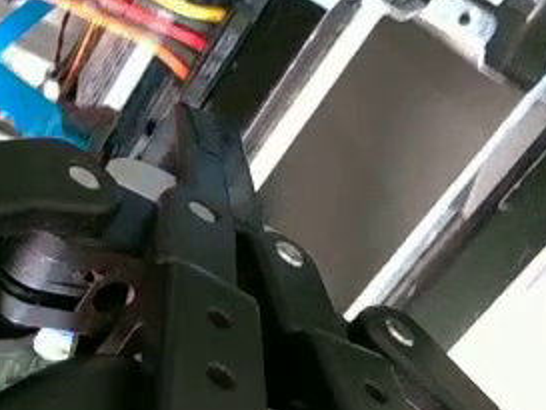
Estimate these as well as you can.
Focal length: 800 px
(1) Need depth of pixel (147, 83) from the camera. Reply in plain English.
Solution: About 18.9 cm from the camera.
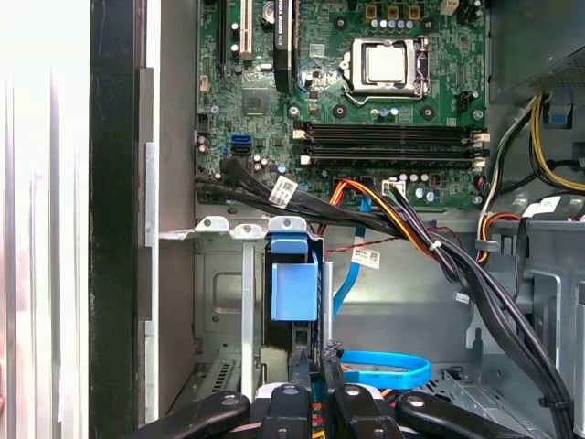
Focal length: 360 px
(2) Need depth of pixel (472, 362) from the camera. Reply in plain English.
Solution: About 32.4 cm from the camera.
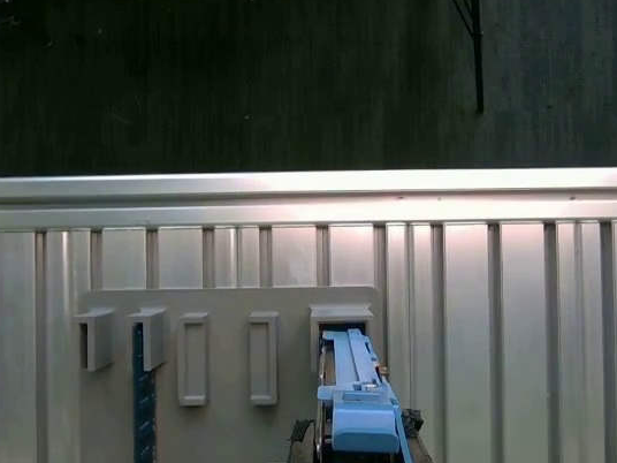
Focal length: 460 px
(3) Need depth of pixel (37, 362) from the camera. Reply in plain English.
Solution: About 31.7 cm from the camera.
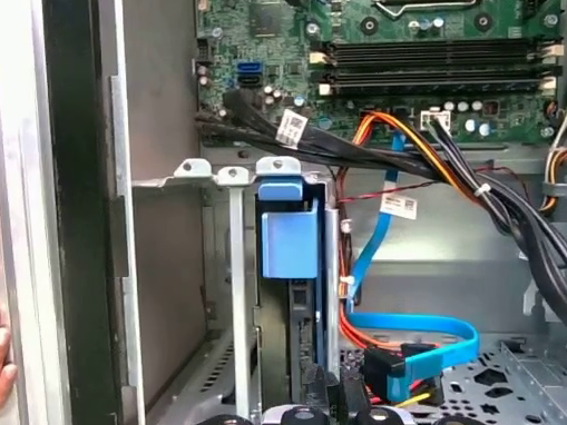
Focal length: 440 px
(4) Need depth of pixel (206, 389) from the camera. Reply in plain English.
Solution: About 23.8 cm from the camera.
